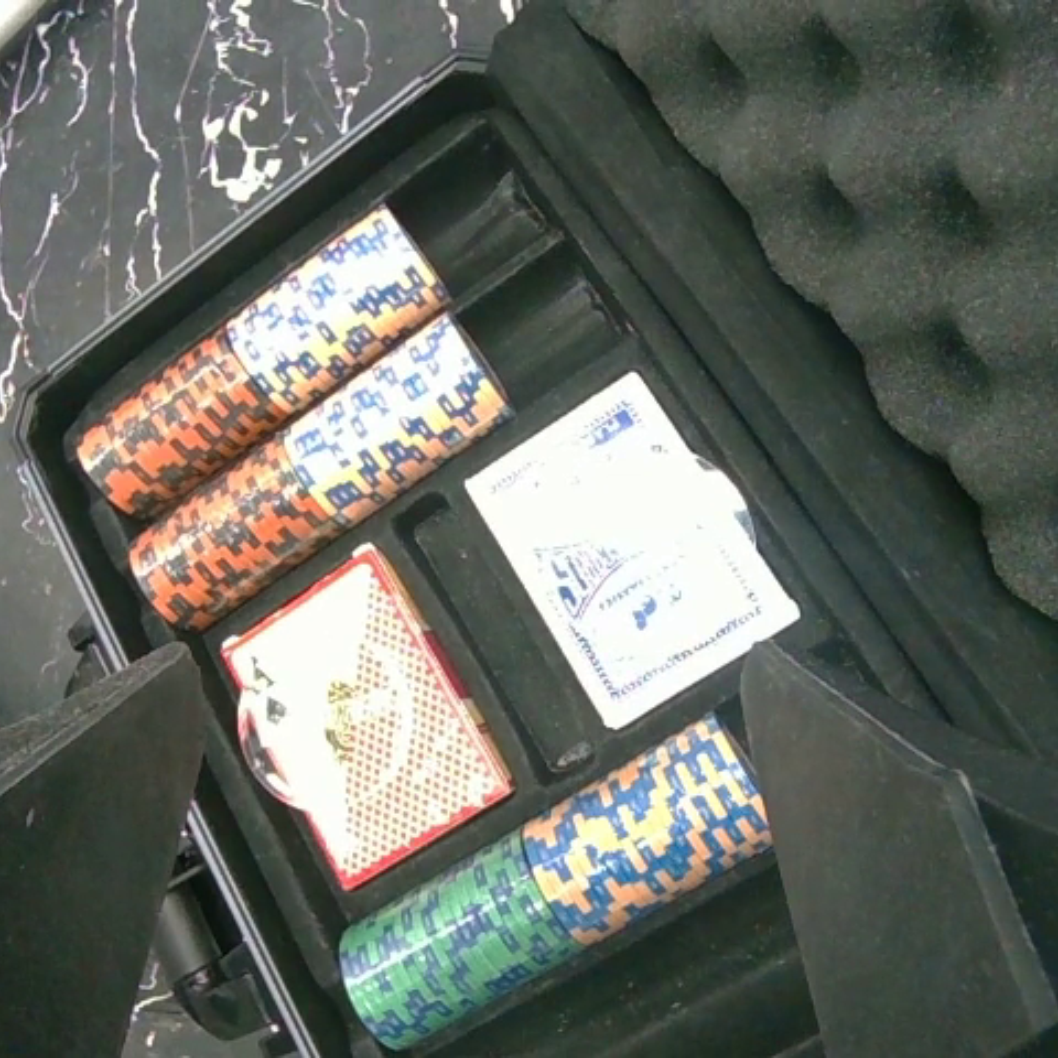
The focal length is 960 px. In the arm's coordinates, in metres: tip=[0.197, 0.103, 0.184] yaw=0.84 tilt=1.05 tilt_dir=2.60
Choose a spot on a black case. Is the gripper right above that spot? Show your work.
Black case: at (585, 241)
Where the gripper would land: (625, 667)
Offset right in the image ≈ -0.006 m
Offset up in the image ≈ 0.129 m
Image right, in the arm's axes = (cos(yaw), sin(yaw)) = (cos(0.84), sin(0.84)) = (0.667, 0.745)
Image up, in the arm's axes = (-sin(yaw), cos(yaw)) = (-0.745, 0.667)
Move = offset right · image right + offset up · image up = -0.006 · (0.667, 0.745) + 0.129 · (-0.745, 0.667) = (-0.100, 0.082) m
Goal = tip + move = (0.197, 0.103) + (-0.100, 0.082) = (0.097, 0.185) m
Distance to move = √((-0.100)² + 0.082²) = 0.129 m
Lined up (within 0.02 m)? 0.129 ≥ 0.02, so no
